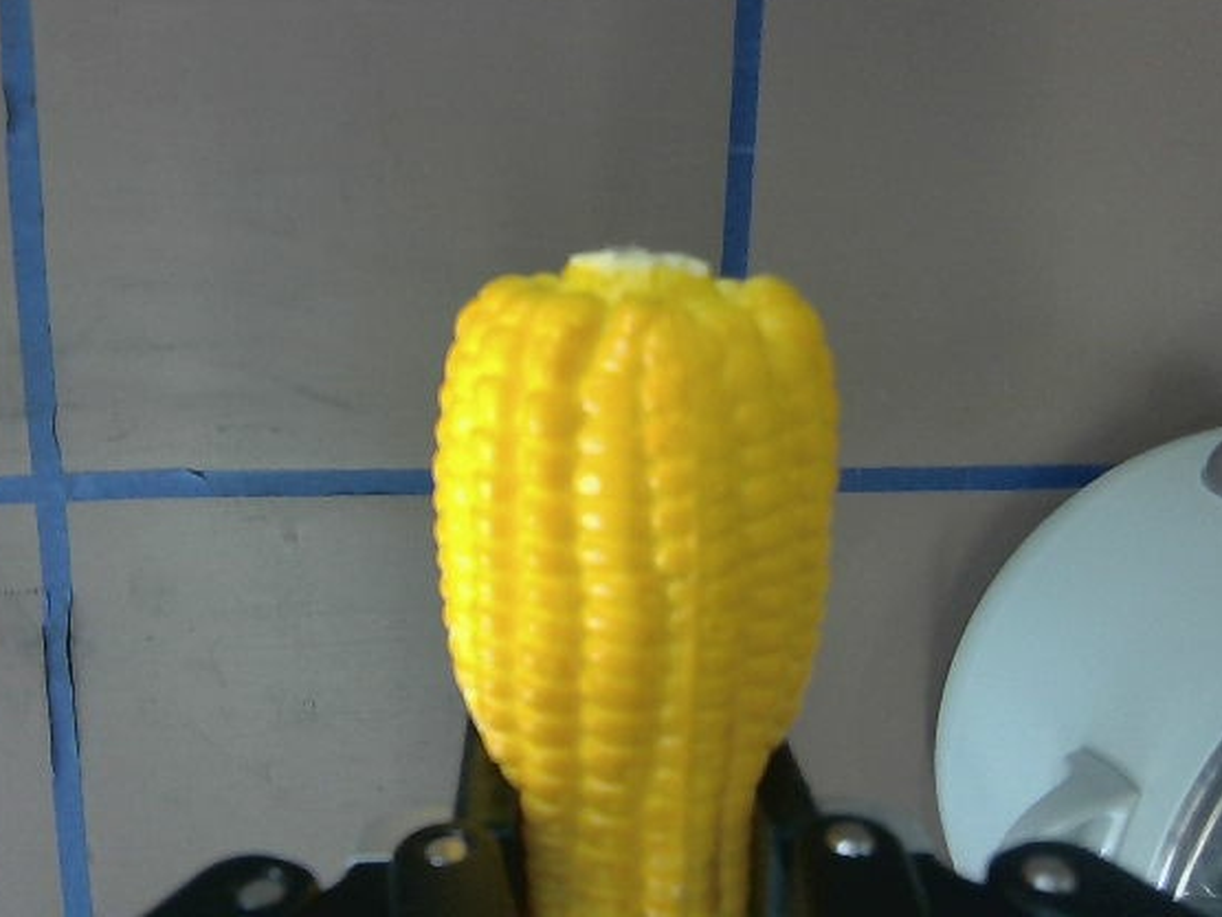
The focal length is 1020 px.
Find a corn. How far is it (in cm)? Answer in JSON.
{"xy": [634, 471], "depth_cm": 11.3}
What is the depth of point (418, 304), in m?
0.355
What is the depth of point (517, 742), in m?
0.123
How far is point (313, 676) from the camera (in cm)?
37.8
